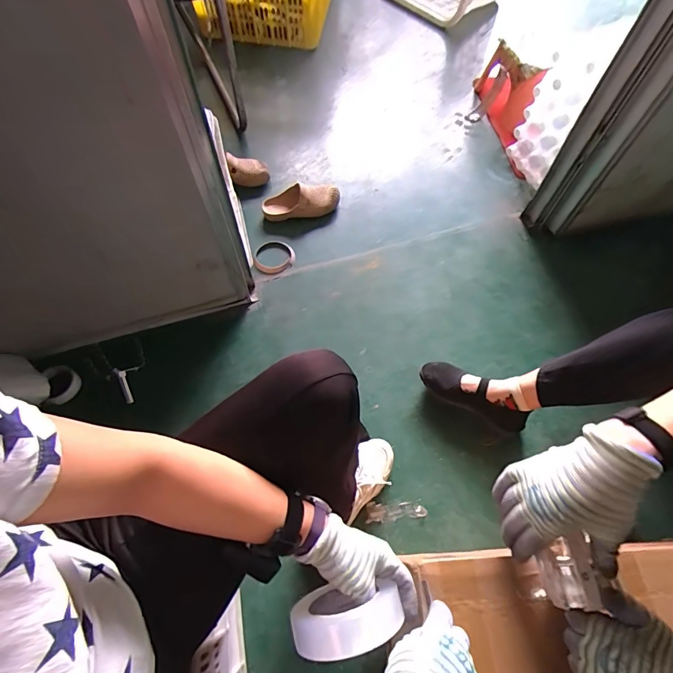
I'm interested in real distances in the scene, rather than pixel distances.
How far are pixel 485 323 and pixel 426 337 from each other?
159 millimetres

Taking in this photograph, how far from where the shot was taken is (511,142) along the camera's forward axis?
4.140 ft

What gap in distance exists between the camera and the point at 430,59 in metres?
1.55

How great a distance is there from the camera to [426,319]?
3.446ft

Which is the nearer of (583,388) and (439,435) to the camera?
(583,388)

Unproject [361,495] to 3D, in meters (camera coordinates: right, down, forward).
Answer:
(0.047, 0.305, 0.761)

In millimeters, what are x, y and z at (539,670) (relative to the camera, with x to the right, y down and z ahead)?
(230, 378, 448)

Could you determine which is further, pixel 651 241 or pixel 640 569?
pixel 651 241

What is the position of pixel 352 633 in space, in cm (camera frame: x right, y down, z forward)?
(1.6, 30.2, 40.3)

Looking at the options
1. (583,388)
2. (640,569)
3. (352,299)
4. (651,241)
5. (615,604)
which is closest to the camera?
(615,604)

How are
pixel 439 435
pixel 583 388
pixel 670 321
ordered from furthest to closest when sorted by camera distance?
pixel 439 435, pixel 583 388, pixel 670 321

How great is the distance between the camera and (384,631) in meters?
0.41

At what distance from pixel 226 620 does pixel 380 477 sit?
0.36 m

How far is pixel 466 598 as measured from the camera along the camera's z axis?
1.559ft

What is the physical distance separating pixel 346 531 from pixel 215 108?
1.55 metres

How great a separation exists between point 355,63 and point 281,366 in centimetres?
172.2

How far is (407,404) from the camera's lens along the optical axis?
929 mm

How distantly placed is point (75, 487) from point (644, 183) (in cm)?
131.5

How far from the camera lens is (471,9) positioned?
1.54 metres

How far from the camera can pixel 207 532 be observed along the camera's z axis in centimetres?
41.8

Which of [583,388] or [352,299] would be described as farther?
[352,299]

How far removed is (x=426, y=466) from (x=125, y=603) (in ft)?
2.06

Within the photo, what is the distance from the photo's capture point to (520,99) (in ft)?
4.03
